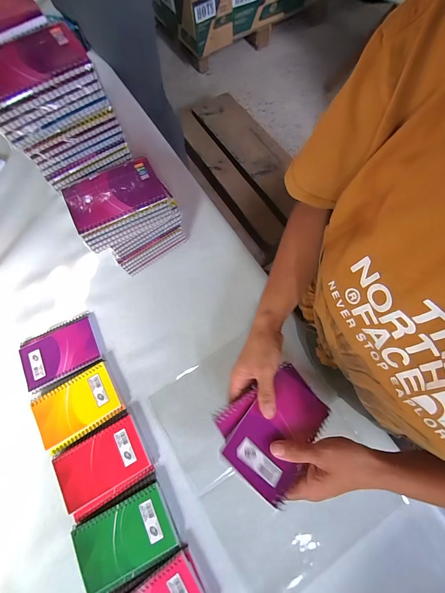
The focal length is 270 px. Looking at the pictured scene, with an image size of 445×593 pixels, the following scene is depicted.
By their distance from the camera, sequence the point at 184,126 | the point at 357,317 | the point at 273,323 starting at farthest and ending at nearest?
the point at 184,126, the point at 273,323, the point at 357,317

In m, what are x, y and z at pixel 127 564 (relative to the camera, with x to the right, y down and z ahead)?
(-0.128, 0.359, 0.358)

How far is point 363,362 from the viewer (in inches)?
10.54

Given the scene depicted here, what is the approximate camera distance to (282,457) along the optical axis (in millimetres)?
299

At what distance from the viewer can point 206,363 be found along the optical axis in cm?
46.0

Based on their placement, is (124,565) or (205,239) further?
(205,239)

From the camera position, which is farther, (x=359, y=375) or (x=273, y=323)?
(x=273, y=323)

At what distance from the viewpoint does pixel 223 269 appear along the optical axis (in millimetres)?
524

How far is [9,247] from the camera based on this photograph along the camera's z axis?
0.551 meters

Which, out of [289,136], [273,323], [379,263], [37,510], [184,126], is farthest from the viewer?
[289,136]

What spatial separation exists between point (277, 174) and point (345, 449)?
131.0cm

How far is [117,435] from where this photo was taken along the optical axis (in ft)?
1.363

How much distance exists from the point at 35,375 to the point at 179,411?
0.845ft

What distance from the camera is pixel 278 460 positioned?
0.994 feet

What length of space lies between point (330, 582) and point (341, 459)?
0.226m

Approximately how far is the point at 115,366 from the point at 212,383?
17.2 cm

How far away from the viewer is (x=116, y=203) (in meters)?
0.372

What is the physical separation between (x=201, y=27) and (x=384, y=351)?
6.909ft

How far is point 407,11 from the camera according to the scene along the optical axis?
0.155 metres

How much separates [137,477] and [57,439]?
13.9 centimetres

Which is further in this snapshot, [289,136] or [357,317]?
[289,136]

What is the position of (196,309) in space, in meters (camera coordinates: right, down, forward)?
(-0.049, 0.024, 0.503)

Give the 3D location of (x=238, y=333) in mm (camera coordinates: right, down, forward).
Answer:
(29, 66, 473)
